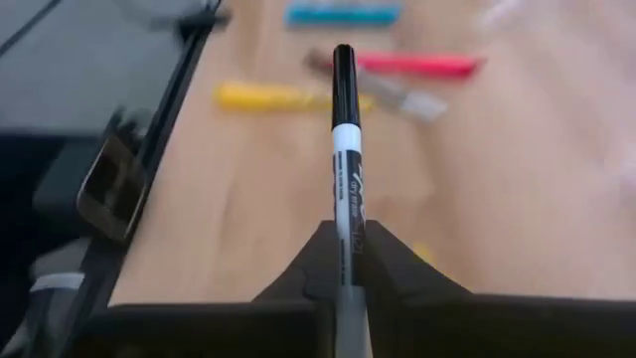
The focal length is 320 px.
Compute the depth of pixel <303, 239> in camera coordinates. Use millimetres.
Pixel <303, 239> sits about 199 millimetres away.
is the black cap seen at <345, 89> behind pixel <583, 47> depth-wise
No
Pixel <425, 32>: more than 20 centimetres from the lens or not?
Yes
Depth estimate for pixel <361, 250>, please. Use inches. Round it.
Around 3 inches.
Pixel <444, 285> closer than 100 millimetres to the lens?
Yes
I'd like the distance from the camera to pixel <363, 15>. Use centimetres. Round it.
Maybe 34 centimetres.
